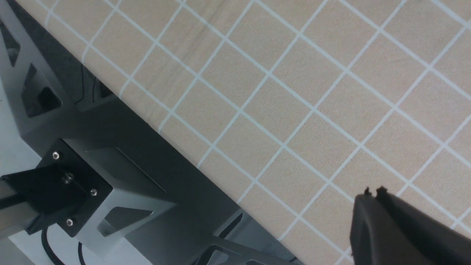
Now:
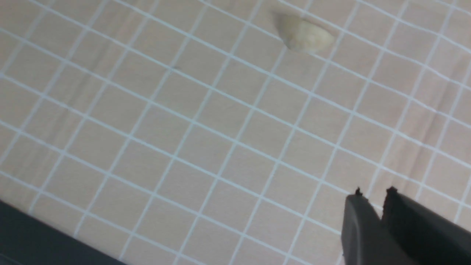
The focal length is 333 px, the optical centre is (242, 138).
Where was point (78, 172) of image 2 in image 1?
[210, 100]
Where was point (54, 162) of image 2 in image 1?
[188, 84]
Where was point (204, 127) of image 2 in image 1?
[360, 81]
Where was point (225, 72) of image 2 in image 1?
[409, 13]
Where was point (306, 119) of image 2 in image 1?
out of view
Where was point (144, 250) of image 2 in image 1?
[261, 199]
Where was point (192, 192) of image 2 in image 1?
[327, 154]
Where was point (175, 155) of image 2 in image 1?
[317, 106]
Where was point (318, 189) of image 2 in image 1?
out of view
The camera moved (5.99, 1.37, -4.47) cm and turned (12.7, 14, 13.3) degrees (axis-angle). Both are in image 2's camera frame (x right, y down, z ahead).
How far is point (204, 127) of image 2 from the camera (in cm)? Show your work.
Match in image 1: (360, 81)
Lens distortion: small
Corrected for the turn = (360, 81) rotated by (-12.7, -14, -13.3) degrees = (267, 141)
Disparity in x = 267 − 204 = 63 px
Pixels from centre = 267 − 242 = 25 px
Depth = (focal length × move right − pixels from centre × move ahead) / disparity = (333 × 5.99 − 25 × (-4.47)) / 63 = (1994.67 − (-111.75)) / 63 = 2106.42 / 63 = 33.4 cm
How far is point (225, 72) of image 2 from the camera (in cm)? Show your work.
Match in image 1: (409, 13)
Lens distortion: small
Corrected for the turn = (409, 13) rotated by (-12.7, -14, -13.3) degrees = (290, 76)
Disparity in x = 290 − 225 = 65 px
Pixels from centre = 290 − 242 = 48 px
Depth = (focal length × move right − pixels from centre × move ahead) / disparity = (333 × 5.99 − 48 × (-4.47)) / 65 = (1994.67 − (-214.56)) / 65 = 2209.23 / 65 = 34.0 cm
